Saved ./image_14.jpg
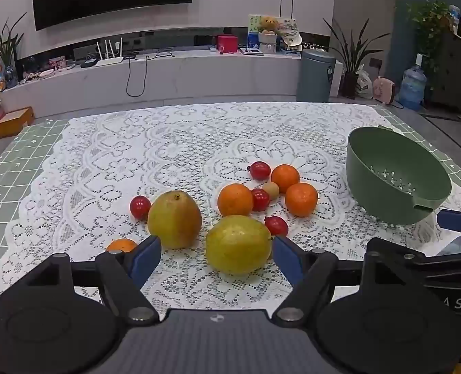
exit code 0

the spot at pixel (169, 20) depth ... 5ft
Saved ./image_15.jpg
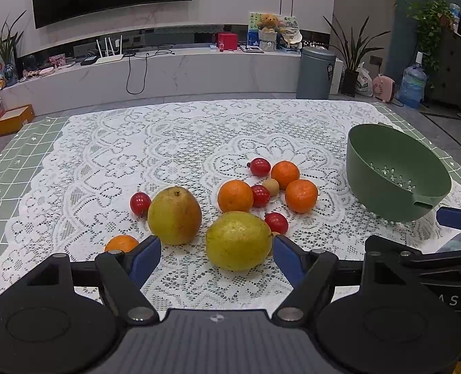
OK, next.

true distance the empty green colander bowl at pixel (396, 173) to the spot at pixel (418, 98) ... 8ft
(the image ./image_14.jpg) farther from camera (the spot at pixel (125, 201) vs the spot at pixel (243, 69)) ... the spot at pixel (243, 69)
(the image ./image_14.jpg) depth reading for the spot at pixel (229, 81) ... 6ft
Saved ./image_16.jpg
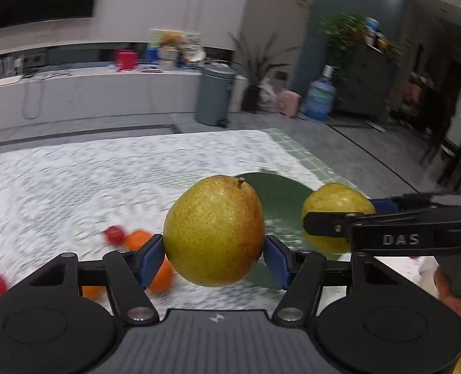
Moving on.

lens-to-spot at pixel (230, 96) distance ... 6ft
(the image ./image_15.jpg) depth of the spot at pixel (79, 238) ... 1ft
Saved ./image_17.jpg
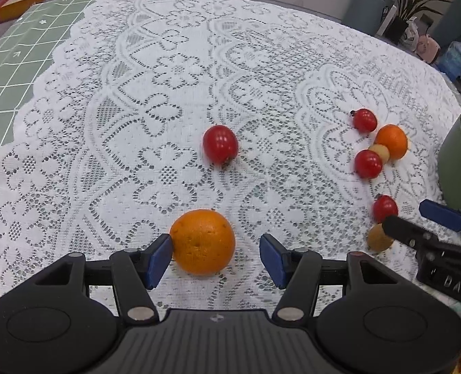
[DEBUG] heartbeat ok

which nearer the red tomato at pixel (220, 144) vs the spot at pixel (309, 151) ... the red tomato at pixel (220, 144)
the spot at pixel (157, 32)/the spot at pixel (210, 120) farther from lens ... the spot at pixel (157, 32)
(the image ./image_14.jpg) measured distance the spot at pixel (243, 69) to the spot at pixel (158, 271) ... 6ft
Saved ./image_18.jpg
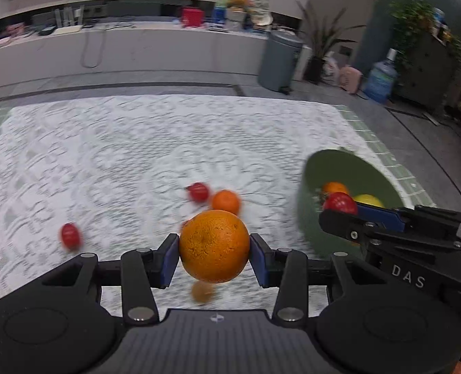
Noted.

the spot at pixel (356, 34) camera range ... 6ft
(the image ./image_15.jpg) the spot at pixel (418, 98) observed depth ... 6ft
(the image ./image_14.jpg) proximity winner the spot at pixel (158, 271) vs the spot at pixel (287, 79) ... the spot at pixel (158, 271)
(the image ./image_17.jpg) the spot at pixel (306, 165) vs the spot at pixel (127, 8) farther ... the spot at pixel (127, 8)
